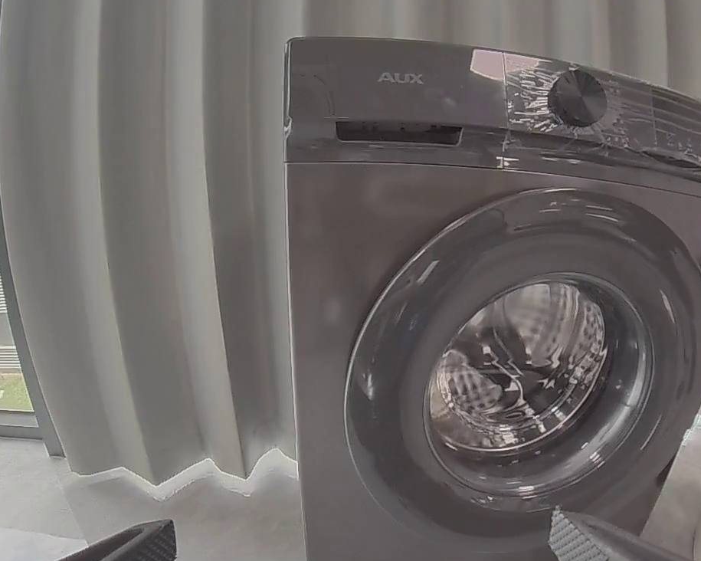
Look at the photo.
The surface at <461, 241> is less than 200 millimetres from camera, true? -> no
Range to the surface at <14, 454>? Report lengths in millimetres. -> 913
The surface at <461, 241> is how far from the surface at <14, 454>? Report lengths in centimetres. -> 137
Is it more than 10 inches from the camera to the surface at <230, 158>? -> yes
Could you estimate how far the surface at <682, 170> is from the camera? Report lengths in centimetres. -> 38
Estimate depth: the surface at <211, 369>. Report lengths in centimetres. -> 84
